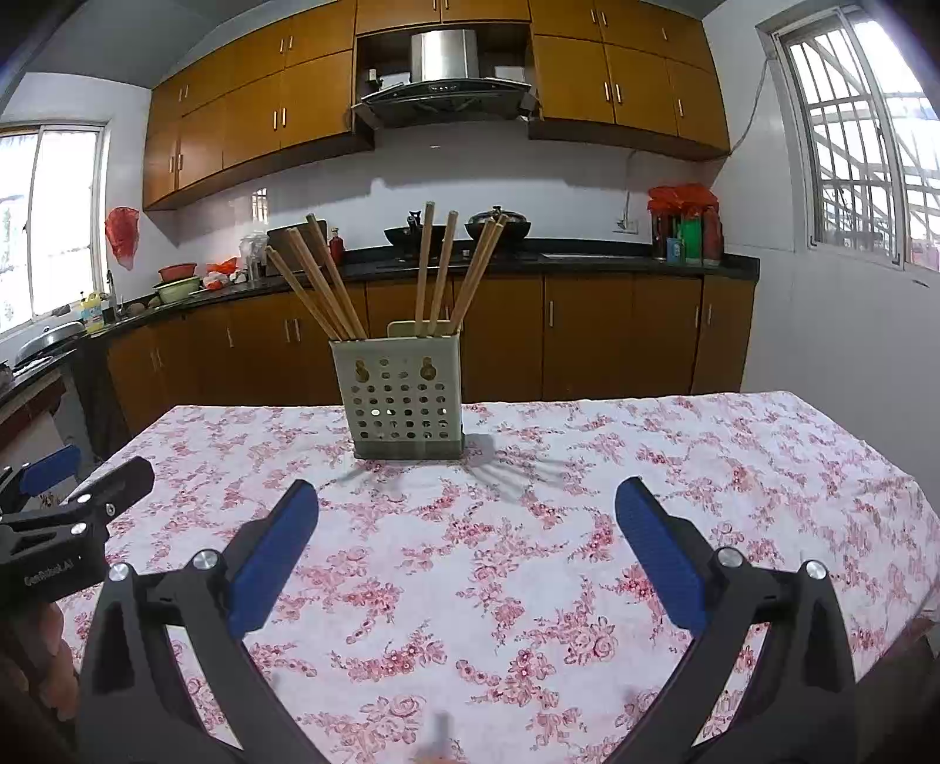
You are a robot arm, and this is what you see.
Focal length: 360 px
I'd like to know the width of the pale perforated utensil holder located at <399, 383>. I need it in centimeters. 13.2 cm
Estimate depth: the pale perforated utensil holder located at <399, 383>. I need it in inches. 14.6 in
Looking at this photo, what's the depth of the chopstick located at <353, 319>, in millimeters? 344 mm
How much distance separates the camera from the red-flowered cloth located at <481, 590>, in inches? 9.4 in
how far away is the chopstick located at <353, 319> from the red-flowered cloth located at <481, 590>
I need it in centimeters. 27.2 cm
